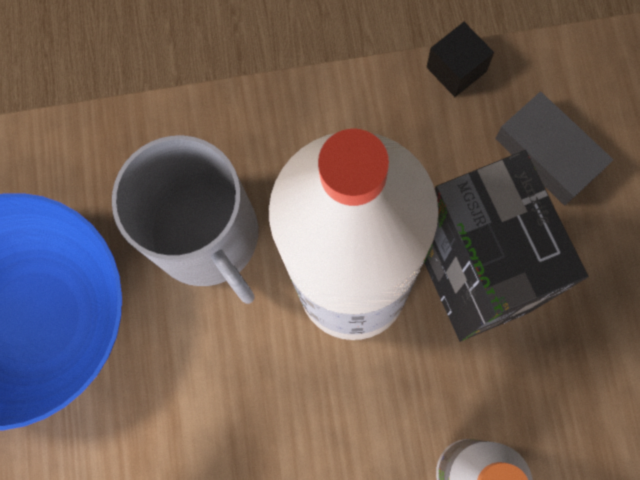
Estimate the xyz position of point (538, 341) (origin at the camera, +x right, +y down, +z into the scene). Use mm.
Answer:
(173, 80, 616)

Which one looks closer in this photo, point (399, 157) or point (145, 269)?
point (399, 157)

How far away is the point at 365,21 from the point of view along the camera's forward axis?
59.86 inches

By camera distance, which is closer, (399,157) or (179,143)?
(399,157)

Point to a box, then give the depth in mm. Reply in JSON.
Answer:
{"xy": [499, 246], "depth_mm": 470}

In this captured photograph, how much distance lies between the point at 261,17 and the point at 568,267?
1188mm

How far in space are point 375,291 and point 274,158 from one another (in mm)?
287

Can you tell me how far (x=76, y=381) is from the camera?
0.597 meters

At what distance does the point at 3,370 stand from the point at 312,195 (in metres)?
0.382

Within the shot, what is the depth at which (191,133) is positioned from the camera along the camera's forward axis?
26.28 inches

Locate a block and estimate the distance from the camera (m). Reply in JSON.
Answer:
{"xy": [459, 59], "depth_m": 0.633}

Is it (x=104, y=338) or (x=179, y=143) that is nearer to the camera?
(x=179, y=143)

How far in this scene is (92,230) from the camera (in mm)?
588

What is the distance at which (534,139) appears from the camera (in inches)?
24.59

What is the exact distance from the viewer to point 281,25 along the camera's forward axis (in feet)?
5.006

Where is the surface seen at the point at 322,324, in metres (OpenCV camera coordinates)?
(0.002, 0.062, 0.575)

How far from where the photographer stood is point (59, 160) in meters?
0.667

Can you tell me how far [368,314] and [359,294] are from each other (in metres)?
0.084

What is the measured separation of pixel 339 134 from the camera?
33.2cm
